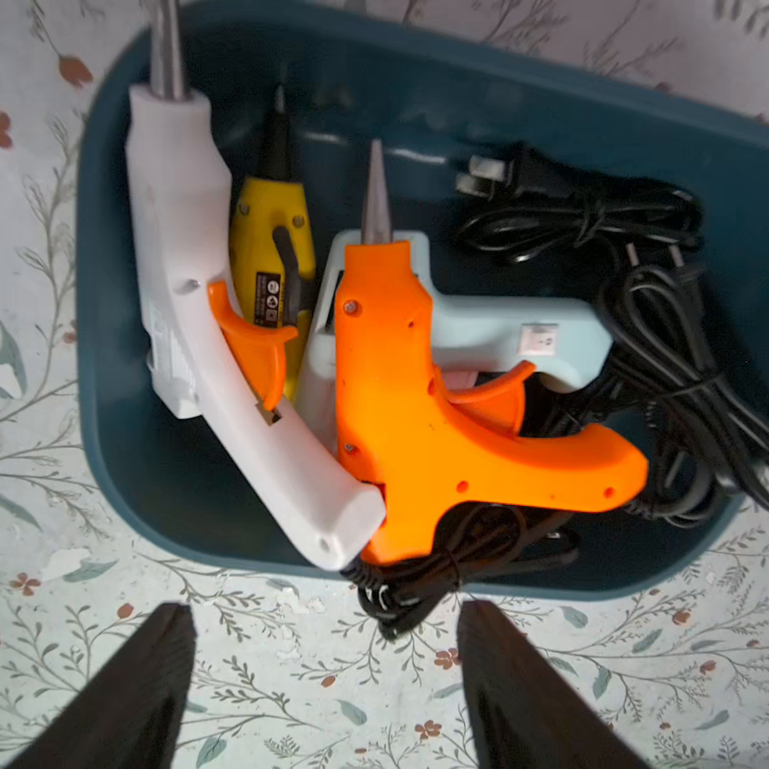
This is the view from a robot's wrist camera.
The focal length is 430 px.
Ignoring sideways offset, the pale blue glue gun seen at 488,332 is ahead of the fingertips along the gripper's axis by 0.084 meters.
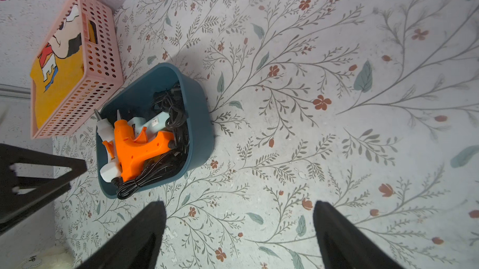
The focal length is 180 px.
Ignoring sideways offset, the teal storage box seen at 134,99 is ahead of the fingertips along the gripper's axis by 0.250 meters.
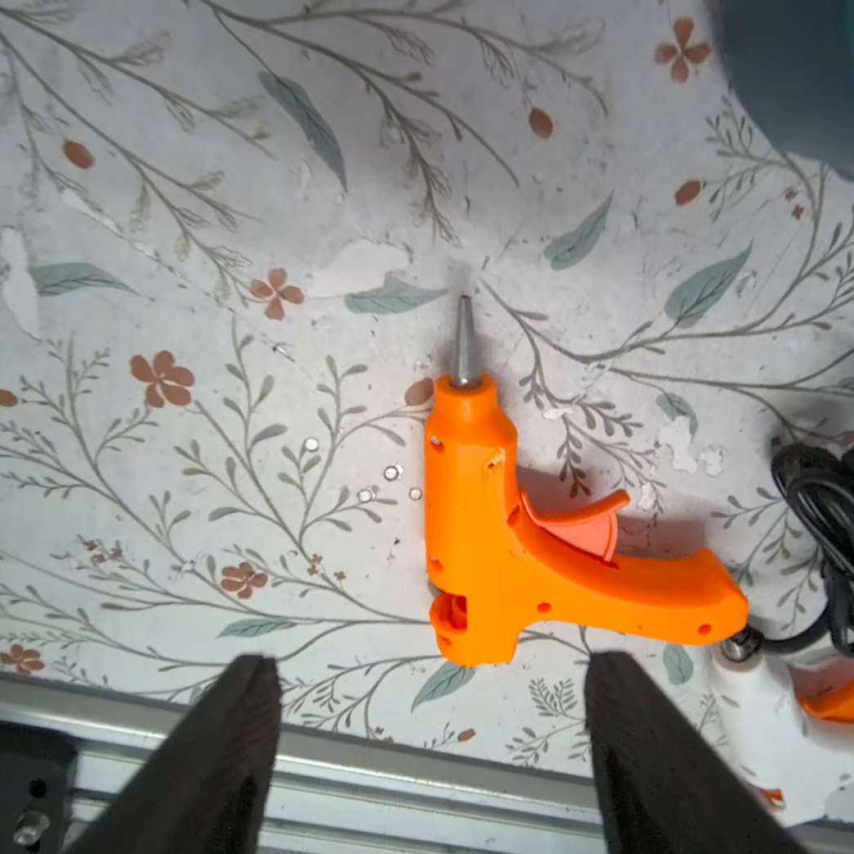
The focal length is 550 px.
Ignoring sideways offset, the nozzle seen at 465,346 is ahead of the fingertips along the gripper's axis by 0.096 meters.
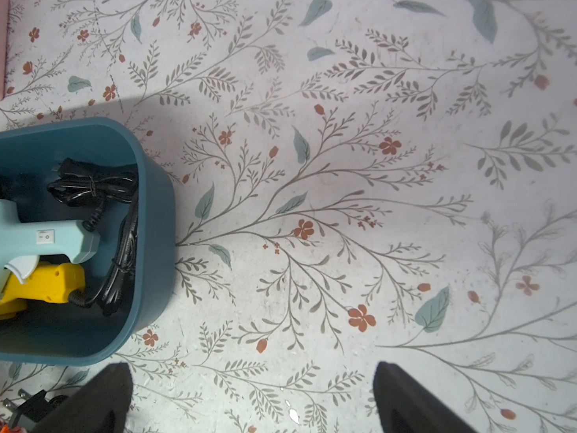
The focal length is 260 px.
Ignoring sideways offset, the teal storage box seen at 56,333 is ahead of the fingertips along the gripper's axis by 0.104 meters.
